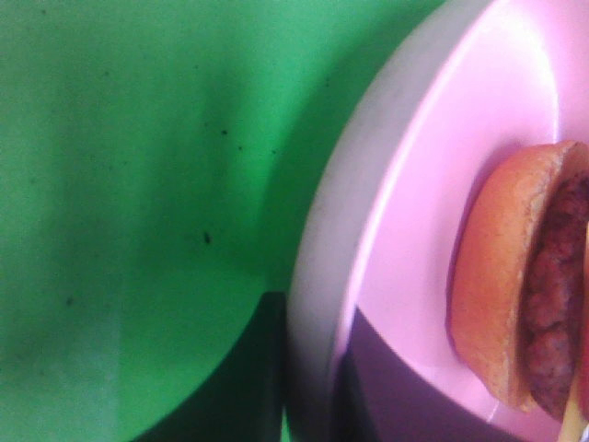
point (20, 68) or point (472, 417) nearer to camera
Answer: Point (472, 417)
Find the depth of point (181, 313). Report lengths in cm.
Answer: 13.3 cm
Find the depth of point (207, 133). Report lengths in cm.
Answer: 12.8 cm
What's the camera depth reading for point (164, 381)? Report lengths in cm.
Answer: 13.4 cm
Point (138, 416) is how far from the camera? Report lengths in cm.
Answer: 13.2 cm
